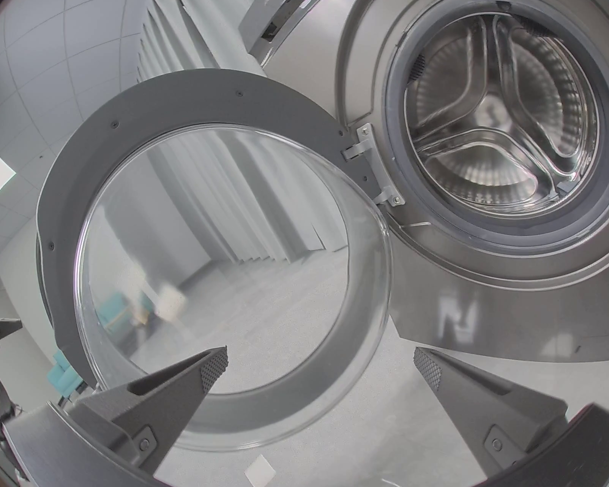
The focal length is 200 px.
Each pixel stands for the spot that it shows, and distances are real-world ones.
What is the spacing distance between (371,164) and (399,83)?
0.11 m

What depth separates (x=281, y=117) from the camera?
206 millimetres

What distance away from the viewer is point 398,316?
0.42m

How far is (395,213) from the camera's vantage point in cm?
29.6

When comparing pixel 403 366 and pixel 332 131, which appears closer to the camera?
pixel 332 131

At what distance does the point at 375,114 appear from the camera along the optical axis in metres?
0.23

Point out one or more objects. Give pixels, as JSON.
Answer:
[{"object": "door", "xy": [210, 263]}]

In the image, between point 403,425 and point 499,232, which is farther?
point 403,425

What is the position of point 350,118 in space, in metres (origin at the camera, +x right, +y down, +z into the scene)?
(0.064, -0.181, 0.255)

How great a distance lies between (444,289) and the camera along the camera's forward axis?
29.1 cm

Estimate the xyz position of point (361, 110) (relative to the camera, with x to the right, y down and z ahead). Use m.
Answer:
(0.076, -0.185, 0.238)

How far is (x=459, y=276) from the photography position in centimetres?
25.9

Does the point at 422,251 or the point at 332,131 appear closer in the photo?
the point at 332,131

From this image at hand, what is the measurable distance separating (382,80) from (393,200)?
6.60 inches

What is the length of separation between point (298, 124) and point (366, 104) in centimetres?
10.2

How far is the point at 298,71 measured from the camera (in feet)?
0.81

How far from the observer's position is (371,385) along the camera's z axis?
0.42 meters

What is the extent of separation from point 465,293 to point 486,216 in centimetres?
13.1
